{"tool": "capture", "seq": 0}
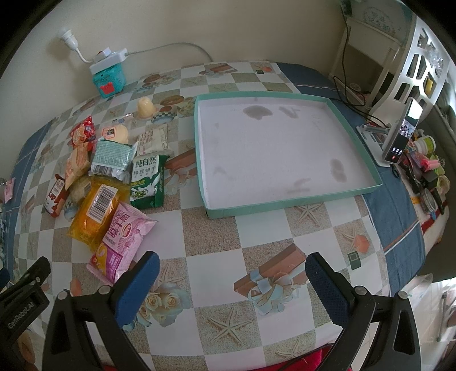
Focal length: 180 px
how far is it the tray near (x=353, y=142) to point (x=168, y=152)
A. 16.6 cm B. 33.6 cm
B. 33.6 cm
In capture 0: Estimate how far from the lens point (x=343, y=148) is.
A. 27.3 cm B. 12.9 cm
A. 27.3 cm
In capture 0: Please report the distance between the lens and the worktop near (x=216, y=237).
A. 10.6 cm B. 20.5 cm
B. 20.5 cm
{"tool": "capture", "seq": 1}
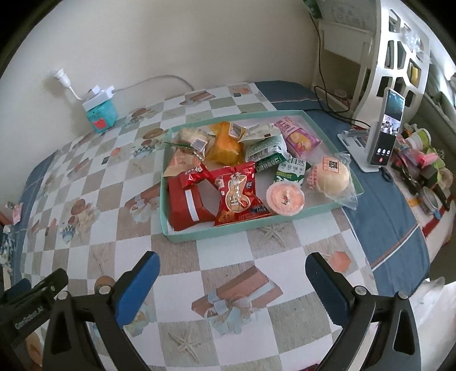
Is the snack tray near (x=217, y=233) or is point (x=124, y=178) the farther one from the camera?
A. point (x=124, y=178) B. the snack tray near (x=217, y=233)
A. point (x=124, y=178)
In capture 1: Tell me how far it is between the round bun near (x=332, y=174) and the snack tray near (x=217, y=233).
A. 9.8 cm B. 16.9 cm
B. 16.9 cm
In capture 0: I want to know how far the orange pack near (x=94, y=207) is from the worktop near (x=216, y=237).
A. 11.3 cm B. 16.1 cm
B. 16.1 cm
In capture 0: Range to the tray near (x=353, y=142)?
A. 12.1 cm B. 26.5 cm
B. 26.5 cm
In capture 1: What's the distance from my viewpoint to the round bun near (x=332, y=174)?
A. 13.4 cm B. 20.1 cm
B. 20.1 cm
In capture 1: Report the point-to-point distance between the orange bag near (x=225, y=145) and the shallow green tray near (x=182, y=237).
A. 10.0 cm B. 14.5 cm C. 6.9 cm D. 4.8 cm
B. 14.5 cm
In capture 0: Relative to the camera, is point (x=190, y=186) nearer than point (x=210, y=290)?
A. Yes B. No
B. No
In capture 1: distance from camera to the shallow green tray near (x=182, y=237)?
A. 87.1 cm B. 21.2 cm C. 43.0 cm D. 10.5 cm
B. 21.2 cm
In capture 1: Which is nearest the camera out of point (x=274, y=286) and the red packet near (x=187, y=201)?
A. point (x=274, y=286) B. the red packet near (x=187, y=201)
A. point (x=274, y=286)
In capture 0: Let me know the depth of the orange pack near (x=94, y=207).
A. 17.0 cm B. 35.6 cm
A. 17.0 cm
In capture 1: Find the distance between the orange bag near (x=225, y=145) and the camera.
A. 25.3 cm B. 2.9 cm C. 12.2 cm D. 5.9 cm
A. 25.3 cm
